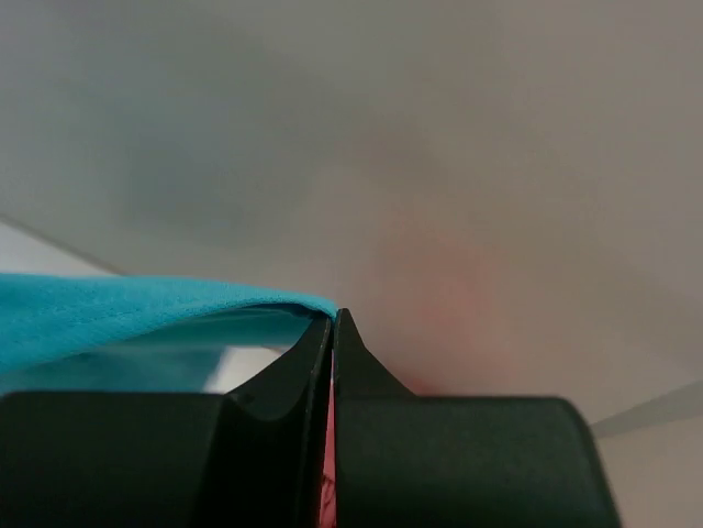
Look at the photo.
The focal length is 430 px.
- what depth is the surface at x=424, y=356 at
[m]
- approximately 0.504 m
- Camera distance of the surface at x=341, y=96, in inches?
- approximately 11.5 in
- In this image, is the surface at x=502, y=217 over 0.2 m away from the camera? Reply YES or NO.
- YES
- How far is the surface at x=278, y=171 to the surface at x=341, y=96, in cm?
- approximately 8.8 cm
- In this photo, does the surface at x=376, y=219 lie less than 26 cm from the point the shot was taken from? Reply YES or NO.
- NO
